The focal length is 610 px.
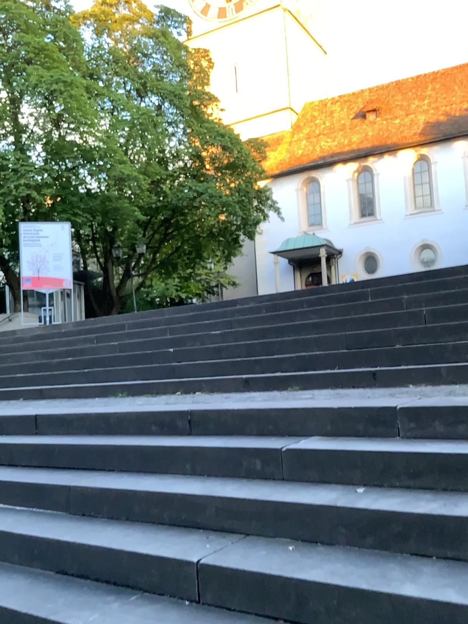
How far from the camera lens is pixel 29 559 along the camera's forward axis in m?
2.68

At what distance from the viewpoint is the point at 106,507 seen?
288 centimetres

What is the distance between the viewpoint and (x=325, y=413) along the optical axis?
3.09m

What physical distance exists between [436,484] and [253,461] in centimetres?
87

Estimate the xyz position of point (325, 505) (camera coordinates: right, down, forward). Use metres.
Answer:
(0.34, 0.72, 2.29)

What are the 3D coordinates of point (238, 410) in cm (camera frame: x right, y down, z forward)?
(3, 54, 336)

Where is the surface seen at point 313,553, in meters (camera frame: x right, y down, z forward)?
(0.28, 0.84, 2.13)

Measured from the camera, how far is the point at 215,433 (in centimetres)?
330

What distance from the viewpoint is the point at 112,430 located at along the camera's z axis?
3803 mm

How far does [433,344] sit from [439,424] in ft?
6.49

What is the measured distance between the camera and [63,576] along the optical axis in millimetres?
2499

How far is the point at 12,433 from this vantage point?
4.17 meters

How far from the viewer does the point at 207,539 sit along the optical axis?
7.91ft

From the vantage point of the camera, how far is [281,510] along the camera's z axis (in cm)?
237
